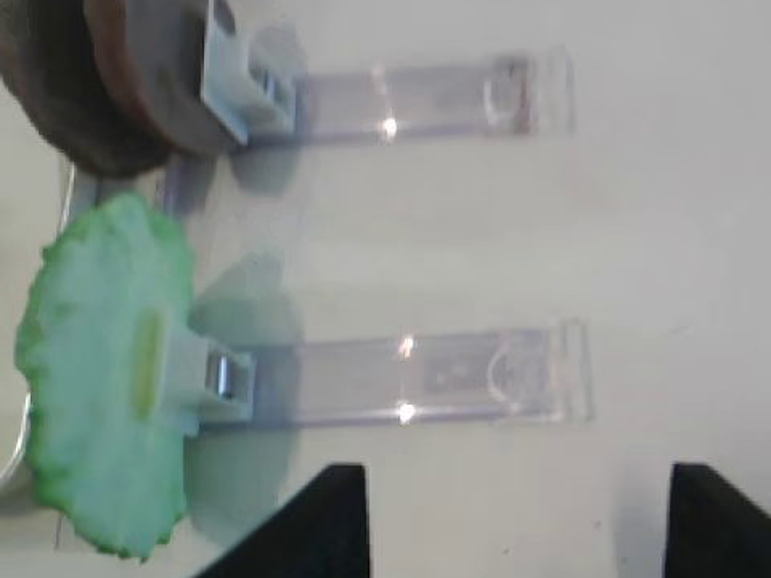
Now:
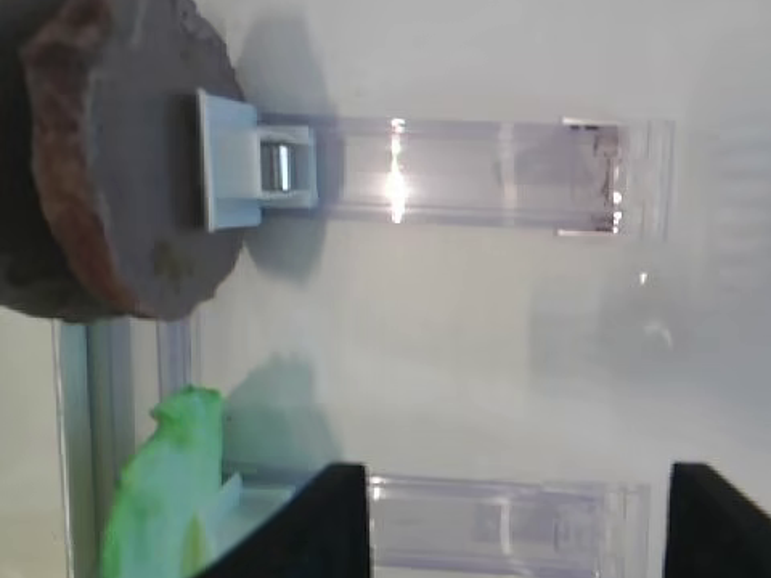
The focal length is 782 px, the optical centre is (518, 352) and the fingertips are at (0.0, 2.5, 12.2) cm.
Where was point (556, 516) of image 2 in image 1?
[503, 359]
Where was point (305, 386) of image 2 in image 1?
[274, 276]
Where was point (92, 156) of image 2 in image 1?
out of view
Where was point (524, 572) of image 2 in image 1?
[477, 417]
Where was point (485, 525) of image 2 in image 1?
[437, 378]
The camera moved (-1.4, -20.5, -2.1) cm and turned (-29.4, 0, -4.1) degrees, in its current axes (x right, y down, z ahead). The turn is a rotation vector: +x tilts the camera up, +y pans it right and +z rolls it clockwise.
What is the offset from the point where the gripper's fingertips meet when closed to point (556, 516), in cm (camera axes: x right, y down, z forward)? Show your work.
Same point in image 1: (503, 359)
Lens distortion: small
Corrected for the turn = (503, 359) rotated by (29.4, 0, 4.1) degrees = (516, -80)
Parallax in y = -80 - 516 = -596 px
Pixels from centre = -80 - 352 = -432 px
Depth = (focal length * move down - pixels from centre * move ahead) / parallax = (782 * (-20.5) - (-432) * (-2.1)) / (-596) = (-16031 - 907.2) / (-596) = -16938.2 / (-596) = 28.4 cm
Right of the camera = (x - centre x) * depth / focal length = (556 - 518) * 28.4 / 782 = 1.4 cm
Down from the camera = (y - centre y) * depth / focal length = (516 - 352) * 28.4 / 782 = 6.0 cm
Offset = (right, down, depth) - fingertips = (1.4, 6.0, 28.4) - (0.0, 2.5, 12.2) = (1.4, 3.5, 16.2) cm
Between the fingers? no
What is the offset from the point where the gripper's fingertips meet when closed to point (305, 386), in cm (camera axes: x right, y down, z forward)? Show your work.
Same point in image 1: (274, 276)
Lens distortion: small
Corrected for the turn = (274, 276) rotated by (29.4, 0, 4.1) degrees = (244, -218)
Parallax in y = -218 - 386 = -604 px
Pixels from centre = -218 - 352 = -570 px
Depth = (focal length * move down - pixels from centre * move ahead) / parallax = (782 * (-20.5) - (-570) * (-2.1)) / (-604) = (-16031 - 1197) / (-604) = -17228 / (-604) = 28.5 cm
Right of the camera = (x - centre x) * depth / focal length = (305 - 518) * 28.5 / 782 = -7.8 cm
Down from the camera = (y - centre y) * depth / focal length = (386 - 352) * 28.5 / 782 = 1.2 cm
Offset = (right, down, depth) - fingertips = (-7.8, 1.2, 28.5) - (0.0, 2.5, 12.2) = (-7.8, -1.3, 16.3) cm
Between the fingers? no
